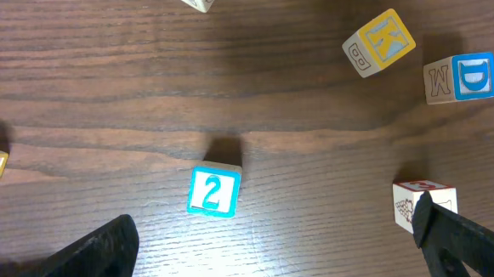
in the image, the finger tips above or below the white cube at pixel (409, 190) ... below
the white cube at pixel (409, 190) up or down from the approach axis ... down
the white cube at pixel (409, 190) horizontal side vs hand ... right
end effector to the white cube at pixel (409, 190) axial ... 0.082 m
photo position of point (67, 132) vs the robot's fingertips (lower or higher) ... higher
